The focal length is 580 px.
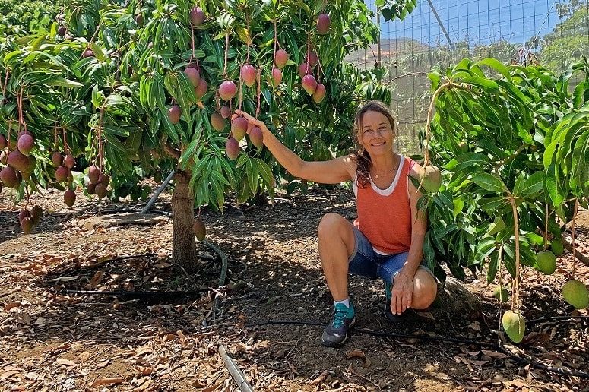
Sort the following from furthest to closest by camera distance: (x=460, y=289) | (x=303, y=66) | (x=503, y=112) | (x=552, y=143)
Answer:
(x=460, y=289), (x=303, y=66), (x=503, y=112), (x=552, y=143)

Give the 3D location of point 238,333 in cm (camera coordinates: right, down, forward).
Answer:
(-24, 60, 250)

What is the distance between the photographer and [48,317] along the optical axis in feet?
9.06

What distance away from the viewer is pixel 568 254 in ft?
11.7

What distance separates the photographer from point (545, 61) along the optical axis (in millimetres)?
4734

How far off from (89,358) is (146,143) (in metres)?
0.95

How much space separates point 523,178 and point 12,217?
4.89 metres

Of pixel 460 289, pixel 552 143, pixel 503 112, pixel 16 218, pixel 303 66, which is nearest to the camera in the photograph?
pixel 552 143

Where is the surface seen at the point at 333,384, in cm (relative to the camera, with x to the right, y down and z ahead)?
(14, 67, 204)

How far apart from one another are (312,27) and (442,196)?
0.82 metres

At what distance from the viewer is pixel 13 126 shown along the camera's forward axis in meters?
2.25

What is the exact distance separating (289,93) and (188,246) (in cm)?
134

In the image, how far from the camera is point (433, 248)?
2.24 meters

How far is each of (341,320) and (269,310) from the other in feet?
1.70

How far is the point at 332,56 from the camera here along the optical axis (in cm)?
241

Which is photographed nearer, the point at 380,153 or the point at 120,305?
the point at 380,153

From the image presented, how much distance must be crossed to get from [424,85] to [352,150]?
3.40 meters

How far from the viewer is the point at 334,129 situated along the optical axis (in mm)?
3111

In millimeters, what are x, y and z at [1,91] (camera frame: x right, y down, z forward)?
(-1160, -414, 2281)

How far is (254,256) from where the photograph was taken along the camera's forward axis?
381 centimetres

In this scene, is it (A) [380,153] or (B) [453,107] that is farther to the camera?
(A) [380,153]

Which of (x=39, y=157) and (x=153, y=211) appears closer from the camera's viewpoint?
(x=39, y=157)

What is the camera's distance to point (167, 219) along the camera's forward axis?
4969 millimetres
